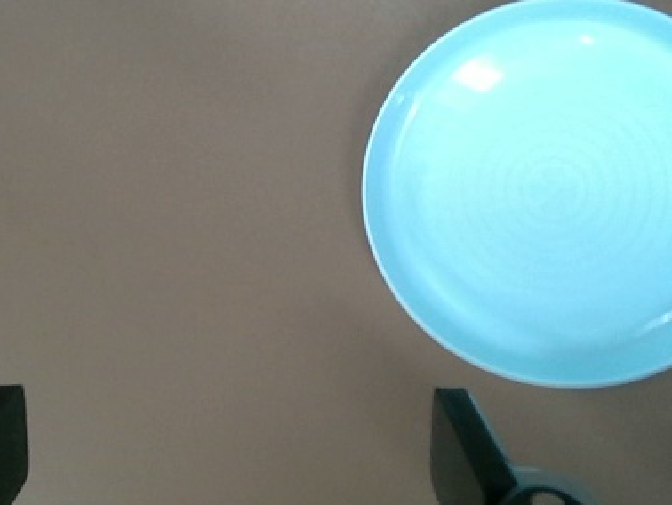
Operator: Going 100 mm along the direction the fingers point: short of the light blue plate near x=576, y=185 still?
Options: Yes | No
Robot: Yes
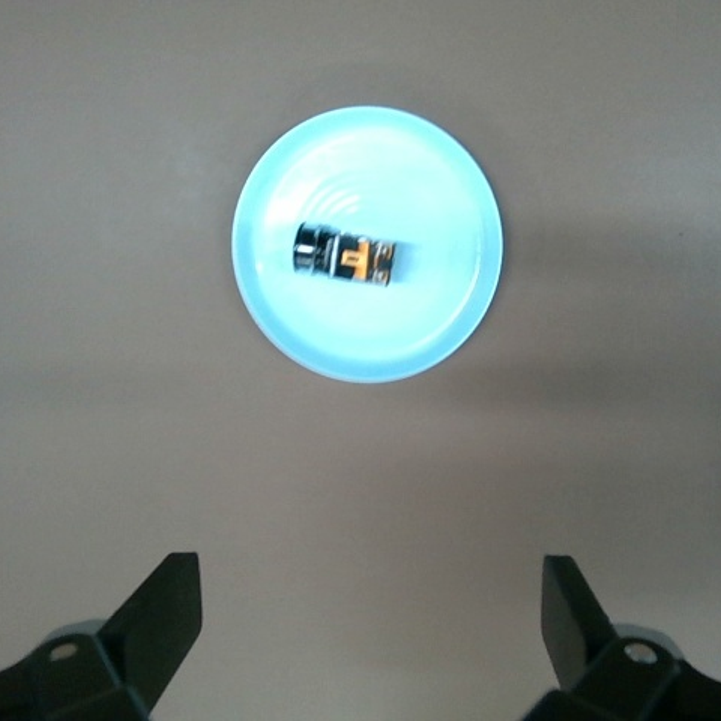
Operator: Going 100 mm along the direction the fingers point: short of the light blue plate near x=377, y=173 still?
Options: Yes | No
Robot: Yes
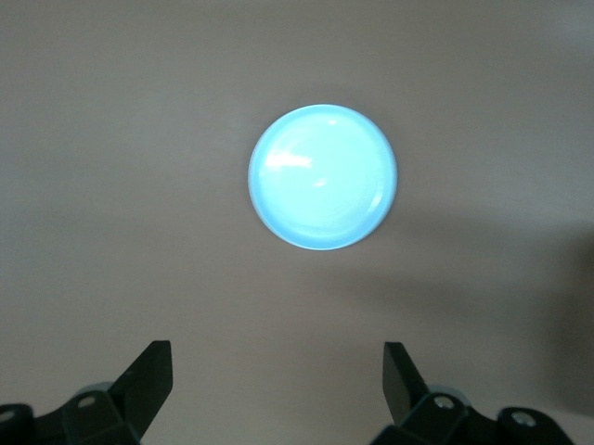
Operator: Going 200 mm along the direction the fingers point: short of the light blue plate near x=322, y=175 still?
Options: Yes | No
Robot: Yes
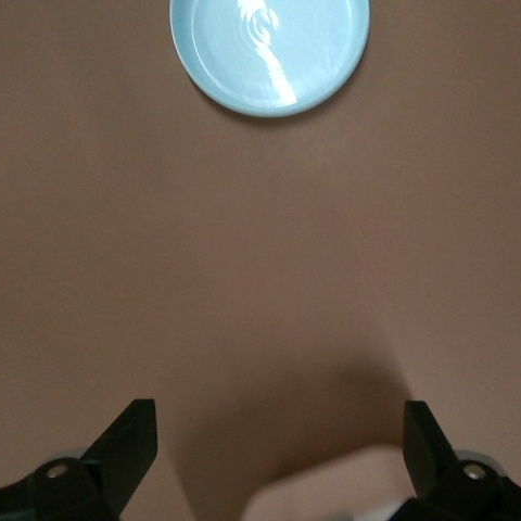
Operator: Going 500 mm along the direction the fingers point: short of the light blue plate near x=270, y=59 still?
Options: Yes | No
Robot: No
